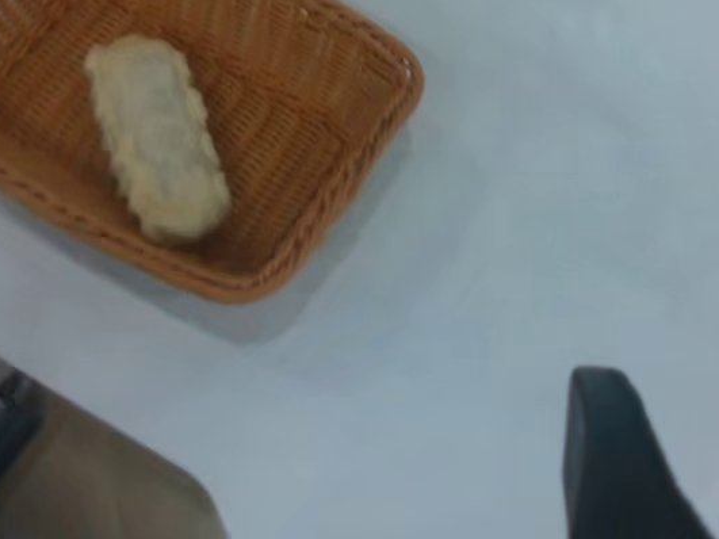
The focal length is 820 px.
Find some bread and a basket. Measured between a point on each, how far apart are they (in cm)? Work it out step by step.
Bread: pixel (155, 142), depth ≈ 49.7 cm
Basket: pixel (363, 119), depth ≈ 53.1 cm
Offset in the image plane ≈ 12.5 cm
Depth offset = 53.1 − 49.7 = 3.4 cm
Total distance = √(offset in the image plane² + depth offset²) = √(12.5² + 3.4²) = 13.0 cm
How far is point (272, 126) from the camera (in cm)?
56.1
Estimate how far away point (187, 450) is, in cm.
49.4
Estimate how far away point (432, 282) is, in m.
0.547
